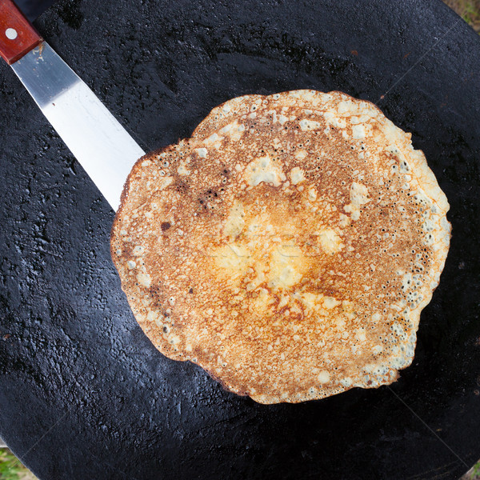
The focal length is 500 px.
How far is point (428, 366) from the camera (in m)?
0.325
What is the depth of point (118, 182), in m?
0.317
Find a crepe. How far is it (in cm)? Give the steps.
Position in the image: (284, 246)
Opposite edges: (114, 258), (450, 231)
Apparent size = √((450 - 114)² + (258 - 231)²) = 337 px
Real size ≈ 21.5 cm
Depth = focal length · real size / apparent size = 500 · 21.5 / 337 = 31.9 cm
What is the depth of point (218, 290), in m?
0.318
